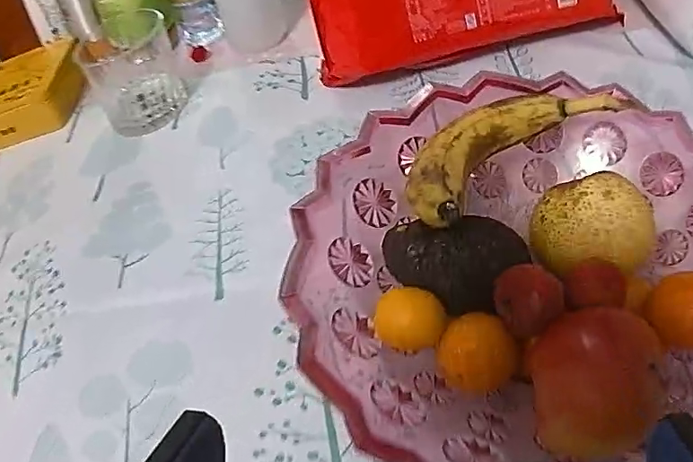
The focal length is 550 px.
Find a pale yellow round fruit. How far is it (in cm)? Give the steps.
Pixel: (600, 215)
Edges: (592, 174), (592, 258)
Apparent size = 258 - 174 = 84 px
Physical size ≈ 4.5 cm
Distance = focal length · physical size / apparent size = 550 · 4.5 / 84 = 29.5 cm
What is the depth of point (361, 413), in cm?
22.1
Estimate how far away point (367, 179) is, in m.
0.31
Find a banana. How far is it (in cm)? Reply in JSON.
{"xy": [465, 143], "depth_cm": 29.7}
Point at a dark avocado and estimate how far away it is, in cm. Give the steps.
Pixel: (460, 260)
Edges: (388, 271), (530, 260)
Apparent size = √((530 - 388)² + (271 - 260)²) = 142 px
Physical size ≈ 7.4 cm
Distance = focal length · physical size / apparent size = 550 · 7.4 / 142 = 28.7 cm
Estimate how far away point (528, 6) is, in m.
0.43
